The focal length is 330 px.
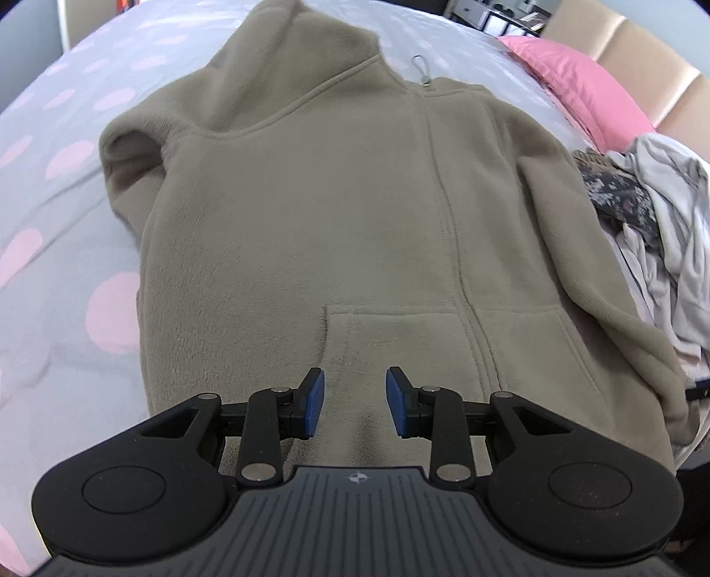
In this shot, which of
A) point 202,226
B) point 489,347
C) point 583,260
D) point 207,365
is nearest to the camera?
point 207,365

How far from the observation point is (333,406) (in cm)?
19.7

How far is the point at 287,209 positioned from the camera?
0.249 metres

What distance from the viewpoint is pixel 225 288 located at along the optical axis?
20.3 cm

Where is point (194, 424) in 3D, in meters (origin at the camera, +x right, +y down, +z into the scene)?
(-0.043, 0.036, 0.075)

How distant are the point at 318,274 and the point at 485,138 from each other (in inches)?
10.94

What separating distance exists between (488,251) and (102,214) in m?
0.375

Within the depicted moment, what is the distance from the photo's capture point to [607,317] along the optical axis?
272mm

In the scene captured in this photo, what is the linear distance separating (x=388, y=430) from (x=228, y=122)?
285 millimetres

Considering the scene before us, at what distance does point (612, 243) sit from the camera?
459 mm

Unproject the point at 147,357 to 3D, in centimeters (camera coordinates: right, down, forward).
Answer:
(-12.1, 4.0, 16.4)

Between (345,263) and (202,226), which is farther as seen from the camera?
(345,263)

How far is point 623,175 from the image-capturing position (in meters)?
0.483

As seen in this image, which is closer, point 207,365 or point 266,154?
point 207,365

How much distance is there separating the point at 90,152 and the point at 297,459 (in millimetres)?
412

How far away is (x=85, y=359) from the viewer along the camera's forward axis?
18.5cm

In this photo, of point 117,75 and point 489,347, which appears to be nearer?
point 489,347

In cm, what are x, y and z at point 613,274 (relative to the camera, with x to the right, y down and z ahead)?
(31.8, -1.9, 31.8)

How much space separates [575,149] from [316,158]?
0.726 metres

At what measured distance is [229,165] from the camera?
0.794 feet

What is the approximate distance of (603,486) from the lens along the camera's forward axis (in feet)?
0.146

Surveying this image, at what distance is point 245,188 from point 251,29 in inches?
7.47

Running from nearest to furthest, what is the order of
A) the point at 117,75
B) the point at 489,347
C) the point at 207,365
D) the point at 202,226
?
the point at 207,365
the point at 202,226
the point at 489,347
the point at 117,75
